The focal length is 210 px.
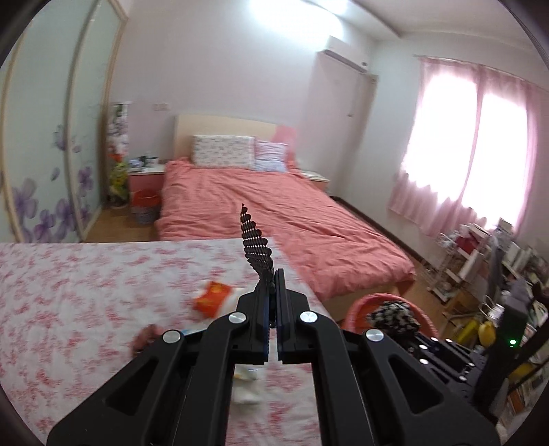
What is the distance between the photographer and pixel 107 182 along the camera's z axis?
1864 mm

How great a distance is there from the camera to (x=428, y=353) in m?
0.124

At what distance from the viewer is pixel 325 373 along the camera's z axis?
0.049 m

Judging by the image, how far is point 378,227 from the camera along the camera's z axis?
2.800m

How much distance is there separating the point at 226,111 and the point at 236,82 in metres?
0.374

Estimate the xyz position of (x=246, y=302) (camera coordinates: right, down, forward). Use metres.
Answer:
(-0.013, 0.036, 0.093)

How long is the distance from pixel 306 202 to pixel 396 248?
828 mm

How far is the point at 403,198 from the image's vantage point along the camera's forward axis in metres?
2.361

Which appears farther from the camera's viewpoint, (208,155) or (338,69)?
(338,69)

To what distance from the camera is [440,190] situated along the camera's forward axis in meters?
1.875

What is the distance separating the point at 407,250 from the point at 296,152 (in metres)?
2.018

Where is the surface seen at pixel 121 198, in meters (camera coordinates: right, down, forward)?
(-1.706, -0.284, 1.915)

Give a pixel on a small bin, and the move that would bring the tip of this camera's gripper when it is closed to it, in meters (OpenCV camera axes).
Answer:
(146, 206), offset (-1.248, -0.206, 1.677)

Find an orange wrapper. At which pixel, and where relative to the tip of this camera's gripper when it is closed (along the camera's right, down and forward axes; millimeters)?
(211,297), offset (-108, 95, 214)

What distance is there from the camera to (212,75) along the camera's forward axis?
1893 millimetres

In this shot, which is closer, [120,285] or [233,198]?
[120,285]

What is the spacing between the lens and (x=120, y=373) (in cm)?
4.2

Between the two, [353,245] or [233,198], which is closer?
[353,245]

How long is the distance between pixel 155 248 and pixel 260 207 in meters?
1.076

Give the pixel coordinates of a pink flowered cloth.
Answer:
(86,292)
